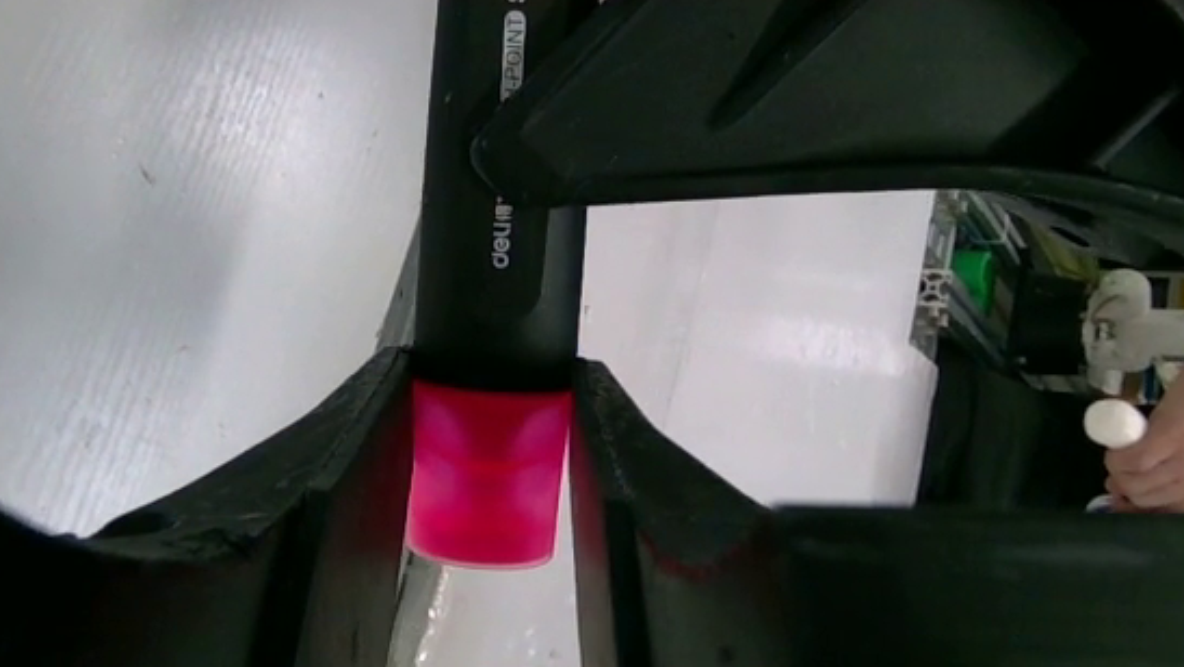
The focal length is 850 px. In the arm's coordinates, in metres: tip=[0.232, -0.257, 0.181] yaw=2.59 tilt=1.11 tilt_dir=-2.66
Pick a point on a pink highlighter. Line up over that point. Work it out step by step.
Pink highlighter: pixel (496, 312)
Going straight down, the gripper lands at: (489, 373)
Offset right in the picture ≈ -0.008 m
Offset up in the picture ≈ 0.011 m
Picture right, in the arm's axes = (cos(yaw), sin(yaw)) = (cos(2.59), sin(2.59)) = (-0.852, 0.524)
Picture up, in the arm's axes = (-sin(yaw), cos(yaw)) = (-0.524, -0.852)
Move = offset right * picture right + offset up * picture up = -0.008 * (-0.852, 0.524) + 0.011 * (-0.524, -0.852) = (0.001, -0.014) m
New position = tip + move = (0.232, -0.257) + (0.001, -0.014) = (0.233, -0.271) m
Length of the move = sqrt(0.001^2 + (-0.014)^2) = 0.014 m
Already lined up (within 0.02 m)? 0.014 < 0.02, so yes
